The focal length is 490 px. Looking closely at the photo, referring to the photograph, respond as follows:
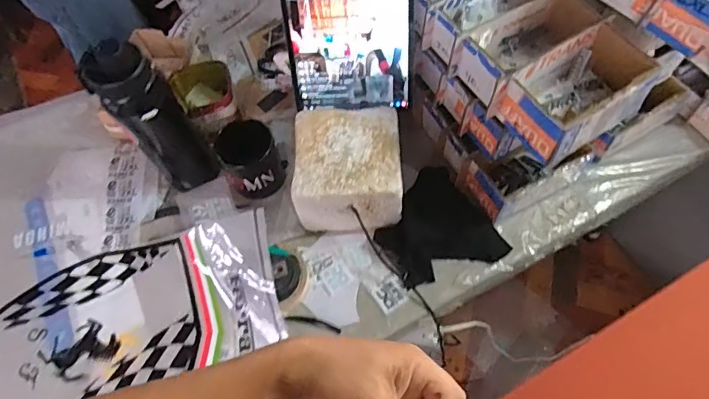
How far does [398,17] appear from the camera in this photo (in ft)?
1.94

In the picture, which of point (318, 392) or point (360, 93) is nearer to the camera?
point (318, 392)

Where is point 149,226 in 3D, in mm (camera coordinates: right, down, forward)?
(-294, 37, 719)

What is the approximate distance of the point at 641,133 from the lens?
0.70 m

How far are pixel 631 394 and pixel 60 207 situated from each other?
77.7 centimetres

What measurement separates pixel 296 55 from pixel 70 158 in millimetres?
415

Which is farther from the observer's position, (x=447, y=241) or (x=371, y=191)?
(x=447, y=241)

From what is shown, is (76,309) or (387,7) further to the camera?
(76,309)

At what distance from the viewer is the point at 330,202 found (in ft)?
2.06

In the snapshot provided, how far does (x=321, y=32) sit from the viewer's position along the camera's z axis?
23.79 inches

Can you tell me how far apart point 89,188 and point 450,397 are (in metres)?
0.63

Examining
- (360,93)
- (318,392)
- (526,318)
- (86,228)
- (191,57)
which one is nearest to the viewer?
(318,392)

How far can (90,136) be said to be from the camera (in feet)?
2.63

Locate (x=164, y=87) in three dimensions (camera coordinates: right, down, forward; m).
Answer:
(-0.230, -0.137, 0.595)

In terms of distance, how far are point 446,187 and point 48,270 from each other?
1.873 ft

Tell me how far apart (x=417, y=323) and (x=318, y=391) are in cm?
31.7

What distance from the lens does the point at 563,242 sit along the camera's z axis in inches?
26.65

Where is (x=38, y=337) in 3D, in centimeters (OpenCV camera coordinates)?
(-40.7, 17.6, 66.1)

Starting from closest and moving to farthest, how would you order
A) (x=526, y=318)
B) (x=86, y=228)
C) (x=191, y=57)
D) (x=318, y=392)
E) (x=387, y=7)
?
(x=318, y=392), (x=387, y=7), (x=86, y=228), (x=191, y=57), (x=526, y=318)

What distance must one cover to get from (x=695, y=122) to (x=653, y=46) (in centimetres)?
18.9

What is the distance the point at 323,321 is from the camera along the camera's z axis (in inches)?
25.56

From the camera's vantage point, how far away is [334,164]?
62.3 centimetres

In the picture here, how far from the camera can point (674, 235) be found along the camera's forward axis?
3.913 feet
